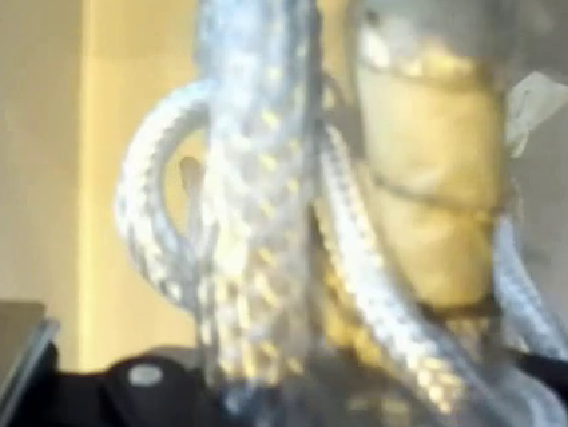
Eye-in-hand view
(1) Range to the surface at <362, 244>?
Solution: Roughly 13.3 centimetres
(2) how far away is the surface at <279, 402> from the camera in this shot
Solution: Roughly 12.7 centimetres
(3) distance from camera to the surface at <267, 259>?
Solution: Roughly 12.9 centimetres
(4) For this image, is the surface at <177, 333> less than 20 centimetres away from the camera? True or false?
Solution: False
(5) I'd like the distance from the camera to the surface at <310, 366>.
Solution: Roughly 13.0 centimetres
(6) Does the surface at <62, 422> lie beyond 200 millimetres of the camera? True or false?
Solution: False
